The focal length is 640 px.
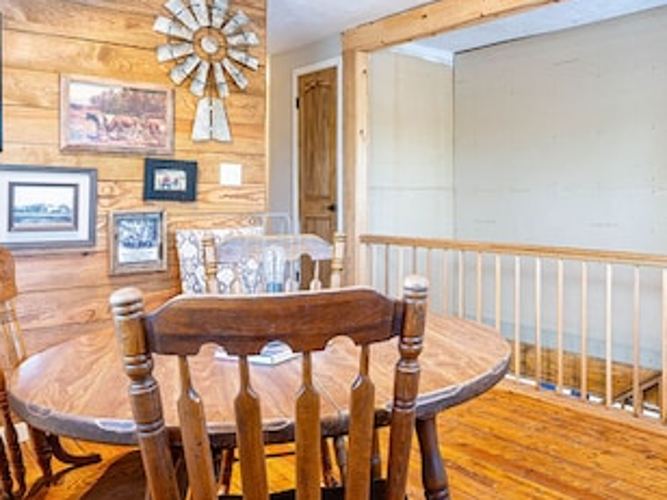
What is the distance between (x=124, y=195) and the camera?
357cm

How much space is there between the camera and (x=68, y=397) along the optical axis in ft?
4.63

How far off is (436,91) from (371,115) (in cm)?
82

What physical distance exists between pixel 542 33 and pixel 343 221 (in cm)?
218

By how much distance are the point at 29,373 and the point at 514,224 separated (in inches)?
166

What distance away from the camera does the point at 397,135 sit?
5.38 m

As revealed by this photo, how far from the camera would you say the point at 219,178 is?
3809 mm

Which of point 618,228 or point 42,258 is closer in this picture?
point 42,258

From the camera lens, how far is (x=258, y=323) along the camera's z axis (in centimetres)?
100

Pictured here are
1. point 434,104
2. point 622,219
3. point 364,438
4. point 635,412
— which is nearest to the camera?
point 364,438

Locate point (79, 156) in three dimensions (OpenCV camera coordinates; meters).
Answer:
(-1.21, -0.47, 3.44)

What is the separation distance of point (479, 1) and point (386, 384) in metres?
2.96

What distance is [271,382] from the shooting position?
147 centimetres

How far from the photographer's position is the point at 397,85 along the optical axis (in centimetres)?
535

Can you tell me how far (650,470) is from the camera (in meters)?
2.47

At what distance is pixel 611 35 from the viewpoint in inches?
170

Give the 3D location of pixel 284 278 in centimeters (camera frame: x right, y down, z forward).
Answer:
(-12, 7, 191)

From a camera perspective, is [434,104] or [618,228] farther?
[434,104]

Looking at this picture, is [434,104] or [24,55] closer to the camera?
[24,55]

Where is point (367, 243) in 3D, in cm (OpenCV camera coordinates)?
(26, -5, 463)

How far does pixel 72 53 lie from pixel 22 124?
420 millimetres

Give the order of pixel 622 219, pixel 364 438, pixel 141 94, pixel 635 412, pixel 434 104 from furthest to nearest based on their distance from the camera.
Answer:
pixel 434 104, pixel 622 219, pixel 141 94, pixel 635 412, pixel 364 438

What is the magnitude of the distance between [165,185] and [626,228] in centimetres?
307
